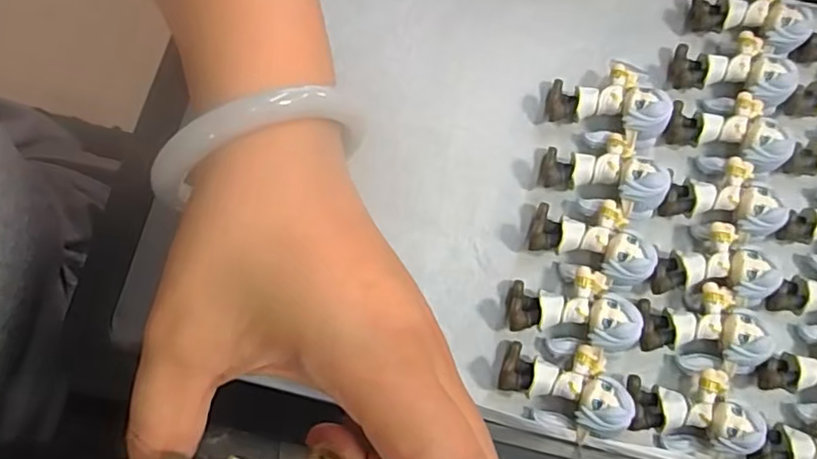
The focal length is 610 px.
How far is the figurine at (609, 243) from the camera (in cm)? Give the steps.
Edges: (531, 221), (654, 271)
Real size ≈ 6.8 cm
Size in pixels = √((654 − 531)² + (271 − 221)²) = 133 px
Distance from the camera = focal length × real size ÷ size in pixels = 610 × 6.8 ÷ 133 = 31.2 cm
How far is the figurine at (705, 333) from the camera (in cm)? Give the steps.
Edges: (639, 344), (774, 344)
Real size ≈ 6.7 cm
Size in pixels = 774 − 639 = 135 px
Distance from the camera = focal length × real size ÷ size in pixels = 610 × 6.7 ÷ 135 = 30.3 cm
